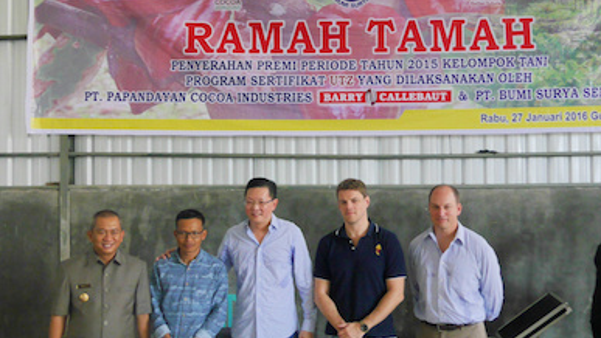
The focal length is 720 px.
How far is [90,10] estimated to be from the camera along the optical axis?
212 inches

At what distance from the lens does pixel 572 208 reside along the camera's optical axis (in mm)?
5471

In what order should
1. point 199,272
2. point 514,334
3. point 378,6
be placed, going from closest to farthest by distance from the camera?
1. point 199,272
2. point 514,334
3. point 378,6

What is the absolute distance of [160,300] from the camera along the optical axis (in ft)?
11.7

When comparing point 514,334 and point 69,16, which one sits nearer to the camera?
point 514,334

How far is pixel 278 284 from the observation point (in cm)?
368

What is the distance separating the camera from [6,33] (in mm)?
5686

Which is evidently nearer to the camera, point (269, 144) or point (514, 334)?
point (514, 334)

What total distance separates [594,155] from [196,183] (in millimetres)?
3044

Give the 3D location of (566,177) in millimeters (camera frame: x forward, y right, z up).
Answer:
(5540, 2013, -63)

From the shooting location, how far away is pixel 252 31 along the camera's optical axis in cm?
536

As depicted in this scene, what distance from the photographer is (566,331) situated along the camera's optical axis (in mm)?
5487

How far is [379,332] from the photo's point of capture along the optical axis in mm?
3412

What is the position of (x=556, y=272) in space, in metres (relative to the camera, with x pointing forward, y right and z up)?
(5.48, 1.91, -0.77)

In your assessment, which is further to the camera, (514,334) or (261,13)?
(261,13)

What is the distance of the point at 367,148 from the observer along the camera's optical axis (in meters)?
5.58

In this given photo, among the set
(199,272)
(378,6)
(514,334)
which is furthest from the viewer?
(378,6)

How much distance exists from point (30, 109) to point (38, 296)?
57.9 inches

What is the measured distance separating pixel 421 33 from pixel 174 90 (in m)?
1.89

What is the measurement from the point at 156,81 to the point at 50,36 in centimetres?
90

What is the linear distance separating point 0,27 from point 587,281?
4.97m

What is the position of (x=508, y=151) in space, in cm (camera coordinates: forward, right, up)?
(555, 159, 14)

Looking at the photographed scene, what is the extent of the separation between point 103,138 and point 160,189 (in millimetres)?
627
